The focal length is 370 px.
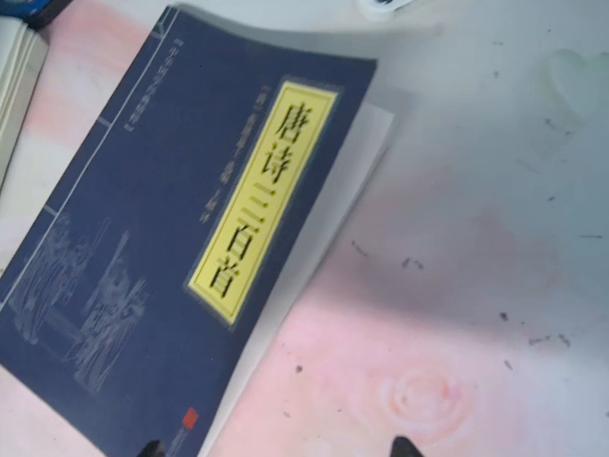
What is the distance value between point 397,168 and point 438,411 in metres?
0.105

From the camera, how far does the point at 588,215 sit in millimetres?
186

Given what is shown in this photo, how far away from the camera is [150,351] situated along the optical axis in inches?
6.56

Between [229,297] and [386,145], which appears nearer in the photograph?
[229,297]

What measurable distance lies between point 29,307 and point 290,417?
0.462 ft

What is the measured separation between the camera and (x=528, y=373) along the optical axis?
6.94 inches

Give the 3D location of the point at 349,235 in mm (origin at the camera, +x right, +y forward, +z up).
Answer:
(21, 184, -3)

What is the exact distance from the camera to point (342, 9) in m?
0.198

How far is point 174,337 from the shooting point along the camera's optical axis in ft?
0.544

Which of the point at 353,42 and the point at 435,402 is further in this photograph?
the point at 353,42

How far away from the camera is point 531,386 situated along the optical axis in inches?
6.91

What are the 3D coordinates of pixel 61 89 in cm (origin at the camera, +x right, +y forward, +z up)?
(-13.5, 19.3, 7.2)

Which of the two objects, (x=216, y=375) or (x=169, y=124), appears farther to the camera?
(x=169, y=124)

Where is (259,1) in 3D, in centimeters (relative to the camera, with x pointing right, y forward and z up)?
(-2.5, 19.9, 11.3)

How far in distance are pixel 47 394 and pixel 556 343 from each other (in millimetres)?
237

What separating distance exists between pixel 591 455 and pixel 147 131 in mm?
246

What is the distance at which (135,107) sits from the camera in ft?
0.622

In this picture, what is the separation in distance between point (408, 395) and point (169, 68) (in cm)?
19.1

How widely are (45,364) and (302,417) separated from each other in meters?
0.128

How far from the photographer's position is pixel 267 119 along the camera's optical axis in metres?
0.175

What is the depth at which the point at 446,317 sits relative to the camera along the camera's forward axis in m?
0.179
